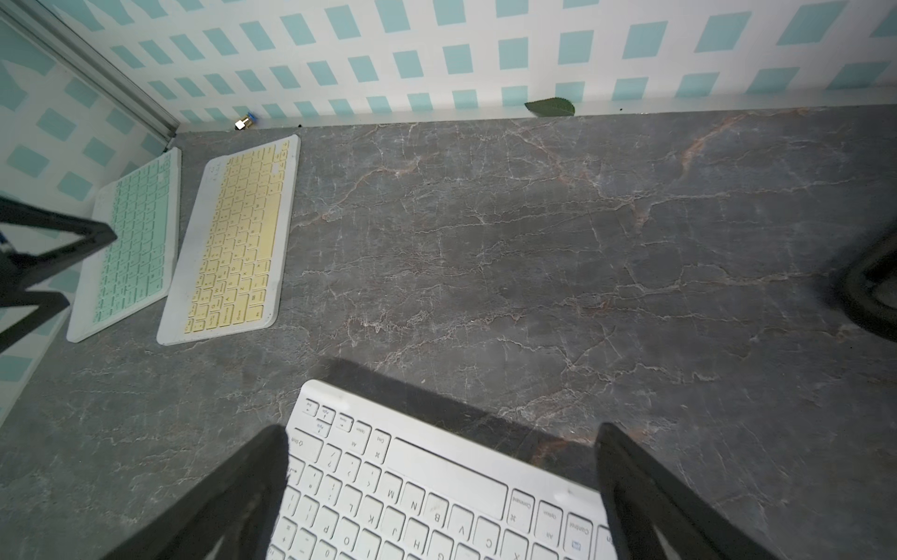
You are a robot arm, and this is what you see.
Q1. how should the end effector move to reach the white keypad, relative to itself
Options: 20 mm to the left; 127 mm up; 61 mm forward | 20 mm to the left; 127 mm down; 61 mm forward
A1. 20 mm to the left; 127 mm down; 61 mm forward

Q2. Which side of the fingers is the green leaf on, and how far over?
Options: 123 mm to the right | 123 mm to the left
A2. 123 mm to the right

Q3. What's the vertical misalignment between the gripper heading and the green leaf, seen in the wrist cam?
Options: 84 mm down | 84 mm up
A3. 84 mm up

Q4. How far in the gripper's pointing direction does the green leaf lie beyond the fingertips?
Options: 97 mm | 657 mm | 348 mm | 184 mm
A4. 348 mm

